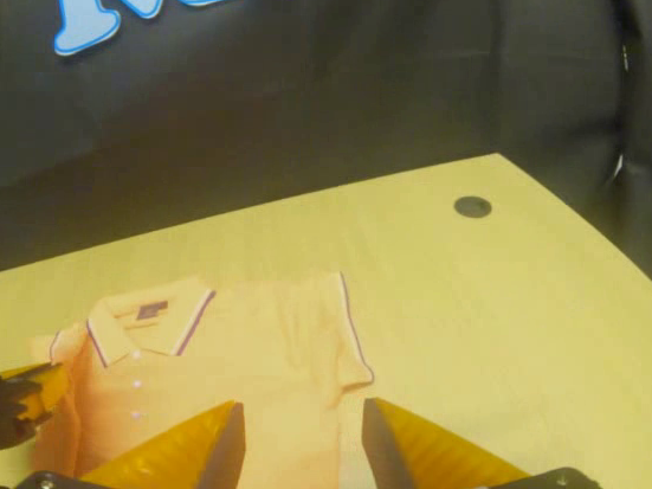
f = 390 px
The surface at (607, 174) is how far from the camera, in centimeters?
70.6
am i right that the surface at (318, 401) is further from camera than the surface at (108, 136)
Nope.
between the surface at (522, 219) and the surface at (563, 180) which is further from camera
surface at (563, 180)
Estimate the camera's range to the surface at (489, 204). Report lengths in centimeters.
55.1
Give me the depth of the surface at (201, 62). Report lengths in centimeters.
48.8
